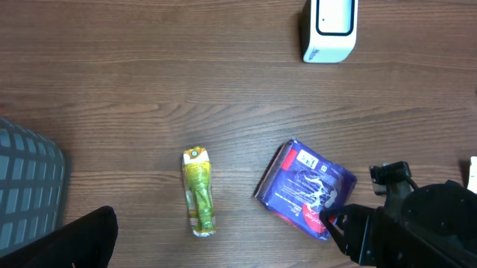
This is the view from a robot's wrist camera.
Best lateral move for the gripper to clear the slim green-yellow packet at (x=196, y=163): right.
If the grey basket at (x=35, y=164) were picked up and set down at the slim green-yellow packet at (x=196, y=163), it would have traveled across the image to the right.
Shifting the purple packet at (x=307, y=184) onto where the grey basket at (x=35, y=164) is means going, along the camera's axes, 15 inches to the left, 2 inches up and 3 inches back.
